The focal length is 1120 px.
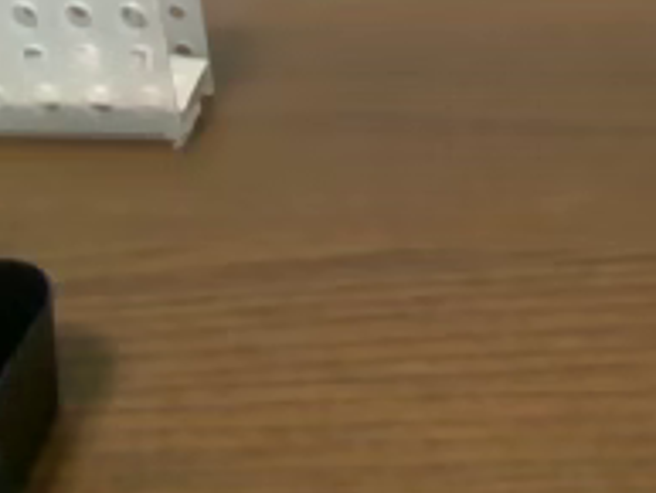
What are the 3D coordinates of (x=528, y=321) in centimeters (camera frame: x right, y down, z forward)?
(7.0, 2.6, 38.3)

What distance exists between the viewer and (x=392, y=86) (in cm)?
52.3

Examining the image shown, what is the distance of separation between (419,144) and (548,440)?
0.18 meters

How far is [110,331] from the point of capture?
1.331 feet

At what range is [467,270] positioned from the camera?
41.0cm

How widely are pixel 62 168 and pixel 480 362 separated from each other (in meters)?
0.21

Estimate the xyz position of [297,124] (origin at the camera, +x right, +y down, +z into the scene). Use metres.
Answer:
(-0.011, -0.055, 0.506)

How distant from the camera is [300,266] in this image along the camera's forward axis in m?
0.42

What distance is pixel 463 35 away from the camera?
1.834ft

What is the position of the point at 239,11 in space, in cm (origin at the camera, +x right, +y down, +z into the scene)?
(-4.4, -12.5, 60.3)

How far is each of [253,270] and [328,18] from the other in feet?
0.69

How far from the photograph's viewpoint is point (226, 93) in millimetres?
535

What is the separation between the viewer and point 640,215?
42.2cm

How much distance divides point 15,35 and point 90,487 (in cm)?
21.8

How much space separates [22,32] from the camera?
488 millimetres

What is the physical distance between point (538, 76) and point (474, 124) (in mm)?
52

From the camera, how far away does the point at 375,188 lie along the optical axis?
457mm
